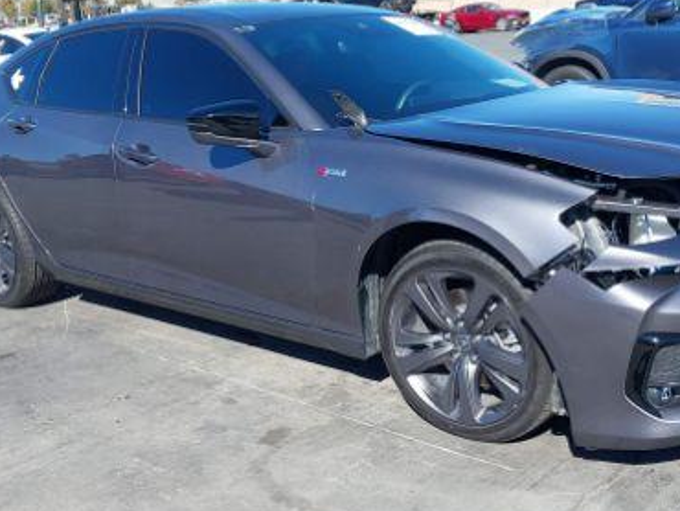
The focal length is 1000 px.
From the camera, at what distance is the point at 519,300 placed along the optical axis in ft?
11.1

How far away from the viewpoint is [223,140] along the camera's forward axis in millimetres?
4262

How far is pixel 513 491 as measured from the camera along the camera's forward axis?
11.1 ft

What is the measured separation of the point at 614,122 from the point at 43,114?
3046 mm

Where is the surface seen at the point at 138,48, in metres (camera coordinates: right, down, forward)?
(-0.98, -1.01, 4.92)

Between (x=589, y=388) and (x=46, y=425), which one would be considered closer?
(x=589, y=388)

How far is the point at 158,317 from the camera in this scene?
5.61 metres

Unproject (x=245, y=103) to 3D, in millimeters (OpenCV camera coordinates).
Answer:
(-389, -624, 4152)

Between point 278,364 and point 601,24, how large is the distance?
6323mm

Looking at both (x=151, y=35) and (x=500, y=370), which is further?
(x=151, y=35)

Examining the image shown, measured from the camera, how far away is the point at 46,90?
5.39 metres

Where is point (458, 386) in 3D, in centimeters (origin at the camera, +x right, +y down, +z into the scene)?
(44, 49, 373)

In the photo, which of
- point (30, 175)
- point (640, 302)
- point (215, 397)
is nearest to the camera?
point (640, 302)

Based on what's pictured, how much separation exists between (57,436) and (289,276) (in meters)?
1.15

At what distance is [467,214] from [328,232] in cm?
69

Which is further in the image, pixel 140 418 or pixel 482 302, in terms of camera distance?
pixel 140 418

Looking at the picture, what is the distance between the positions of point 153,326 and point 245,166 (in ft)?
5.10

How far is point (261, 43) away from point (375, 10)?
37.1 inches

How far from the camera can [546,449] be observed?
3679 millimetres

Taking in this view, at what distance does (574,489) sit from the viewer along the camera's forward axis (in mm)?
3372

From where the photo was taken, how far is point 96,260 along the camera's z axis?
5.13m

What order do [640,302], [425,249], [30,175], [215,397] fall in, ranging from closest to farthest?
[640,302]
[425,249]
[215,397]
[30,175]

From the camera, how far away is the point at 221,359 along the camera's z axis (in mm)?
4866
